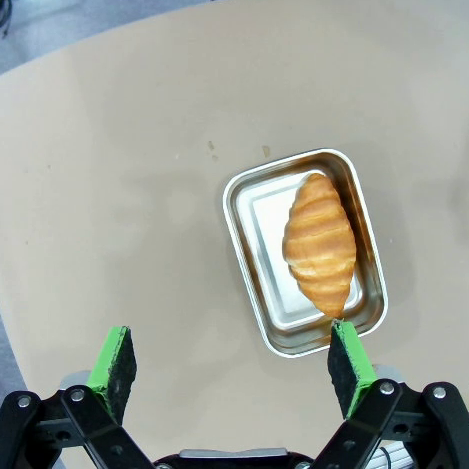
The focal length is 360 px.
(1) Which of the image's two halves, left or right, should you print if you want the bread at <318, 244> in the print?
Solution: right
(2) If I add a logo on one half, which half makes it overlap the bread at <318, 244>, right or left?
Solution: right
